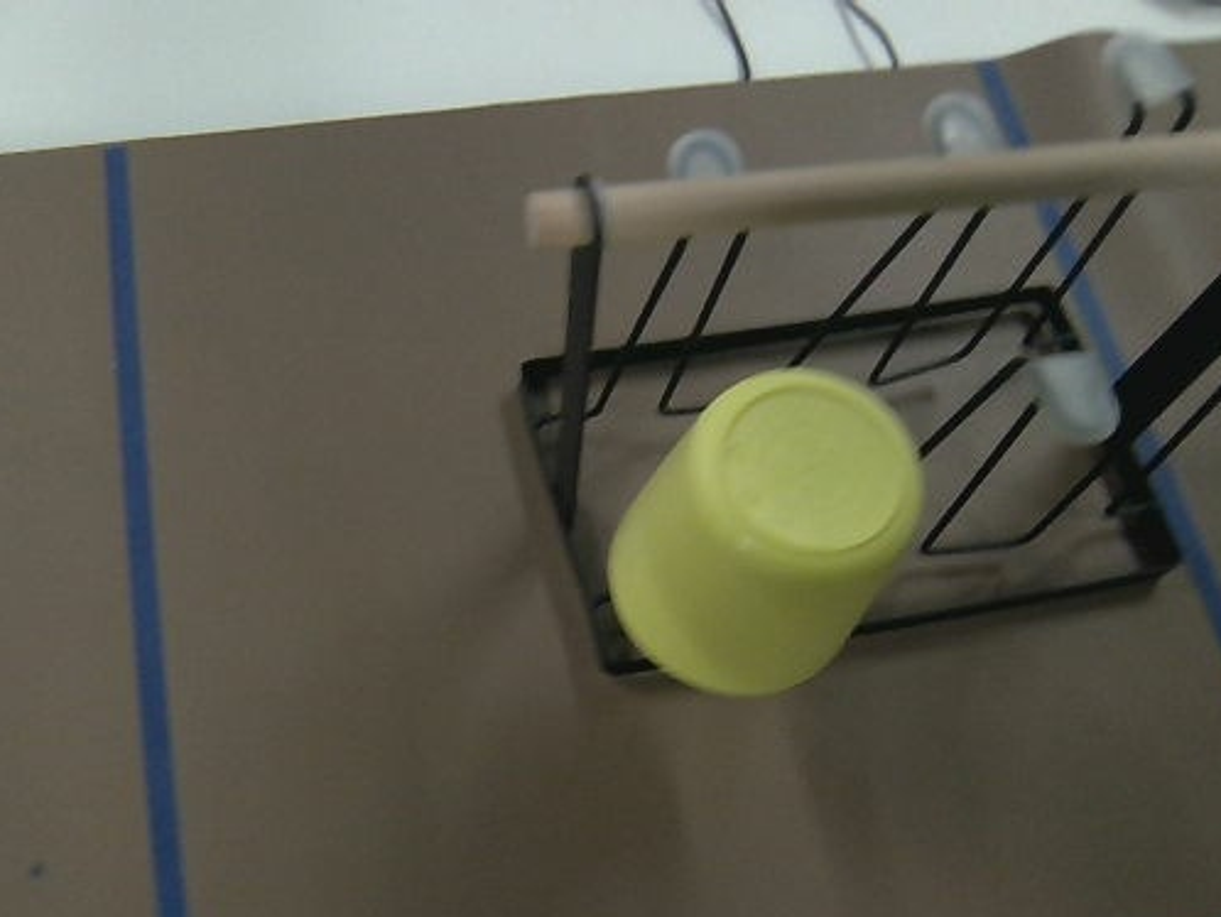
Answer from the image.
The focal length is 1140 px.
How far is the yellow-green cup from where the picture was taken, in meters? Approximately 0.268 meters
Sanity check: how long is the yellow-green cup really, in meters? Approximately 0.097 meters
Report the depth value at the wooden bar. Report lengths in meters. Approximately 0.281 meters
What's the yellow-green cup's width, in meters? Approximately 0.064 meters
